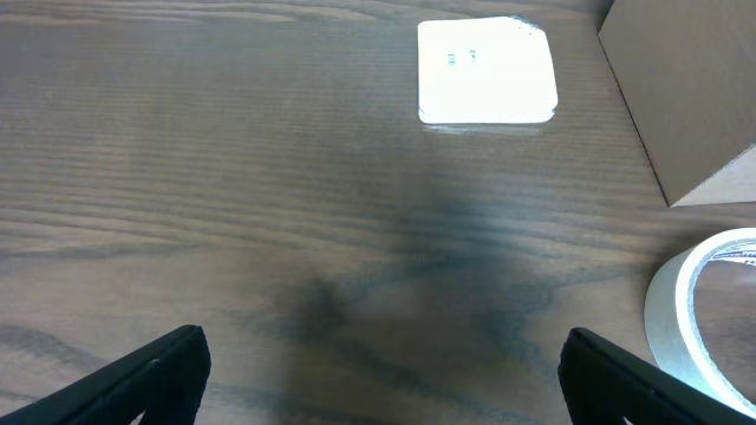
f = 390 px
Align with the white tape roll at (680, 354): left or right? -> right
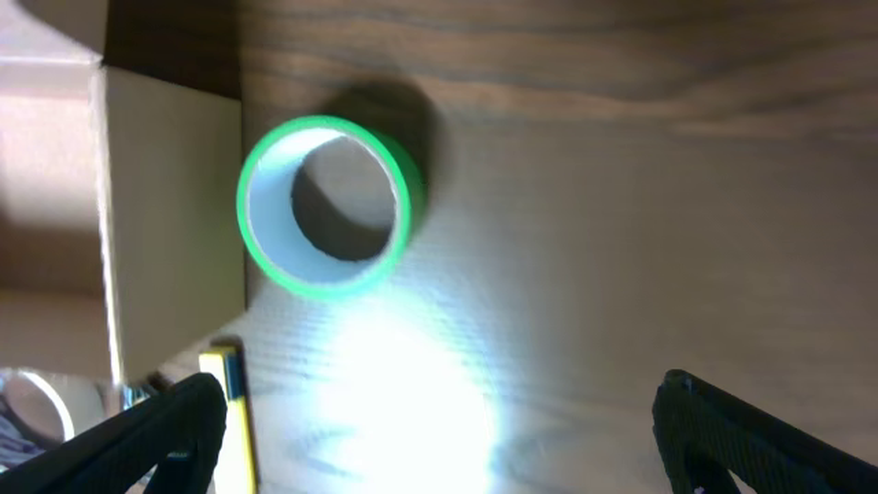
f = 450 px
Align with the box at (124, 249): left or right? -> left
